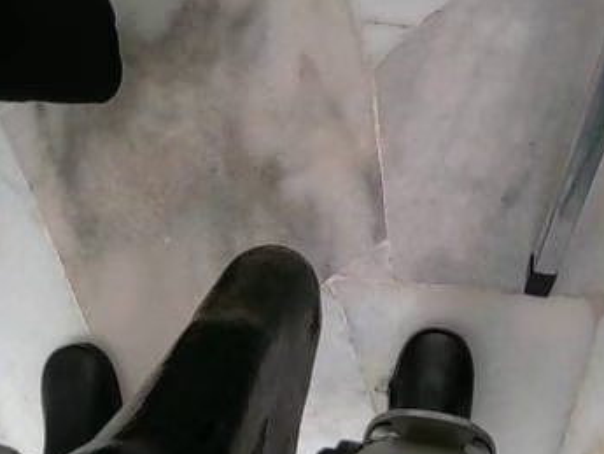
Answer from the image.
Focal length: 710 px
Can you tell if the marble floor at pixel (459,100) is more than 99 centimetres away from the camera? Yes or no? No
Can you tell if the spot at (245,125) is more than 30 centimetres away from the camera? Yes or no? Yes
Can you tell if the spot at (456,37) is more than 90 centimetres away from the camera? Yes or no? No
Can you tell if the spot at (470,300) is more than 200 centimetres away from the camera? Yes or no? No
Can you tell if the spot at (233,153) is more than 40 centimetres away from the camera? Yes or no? Yes
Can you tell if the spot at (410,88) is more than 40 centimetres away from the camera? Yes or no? Yes
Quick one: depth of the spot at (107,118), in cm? Around 69.3 centimetres
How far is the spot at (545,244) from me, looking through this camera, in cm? Around 55.5 centimetres
